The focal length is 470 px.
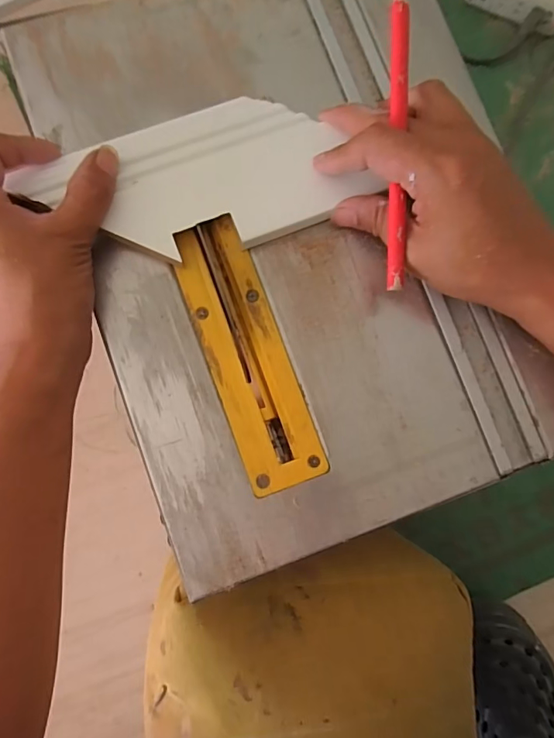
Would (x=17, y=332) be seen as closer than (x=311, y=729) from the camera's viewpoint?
Yes

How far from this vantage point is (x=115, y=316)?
0.995 ft

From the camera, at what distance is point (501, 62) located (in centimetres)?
63.3

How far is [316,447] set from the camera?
0.968ft

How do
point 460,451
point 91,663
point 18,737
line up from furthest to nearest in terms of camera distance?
1. point 91,663
2. point 460,451
3. point 18,737

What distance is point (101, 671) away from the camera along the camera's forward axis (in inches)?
21.06

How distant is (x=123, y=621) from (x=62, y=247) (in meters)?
0.467

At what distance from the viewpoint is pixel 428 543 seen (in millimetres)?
531

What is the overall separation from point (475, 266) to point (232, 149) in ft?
0.566

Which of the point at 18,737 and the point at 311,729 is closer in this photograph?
the point at 18,737

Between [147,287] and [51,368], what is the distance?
0.079 metres

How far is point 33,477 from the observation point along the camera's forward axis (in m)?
0.251

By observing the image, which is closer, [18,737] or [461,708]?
[18,737]

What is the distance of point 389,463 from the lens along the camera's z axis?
29.5 cm

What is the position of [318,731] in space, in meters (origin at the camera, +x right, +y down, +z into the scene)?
(0.027, 0.235, 0.298)

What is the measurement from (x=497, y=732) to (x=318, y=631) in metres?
0.294

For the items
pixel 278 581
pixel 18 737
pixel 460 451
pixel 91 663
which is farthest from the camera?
pixel 91 663

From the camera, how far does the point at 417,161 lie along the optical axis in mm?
252

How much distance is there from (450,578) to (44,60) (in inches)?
18.69

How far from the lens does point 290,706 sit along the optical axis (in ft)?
0.990

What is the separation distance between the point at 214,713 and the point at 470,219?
34.4cm

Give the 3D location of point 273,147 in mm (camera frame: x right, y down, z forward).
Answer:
(-2, -145, 314)

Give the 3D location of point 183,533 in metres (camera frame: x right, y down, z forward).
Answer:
(-0.057, 0.100, 0.283)
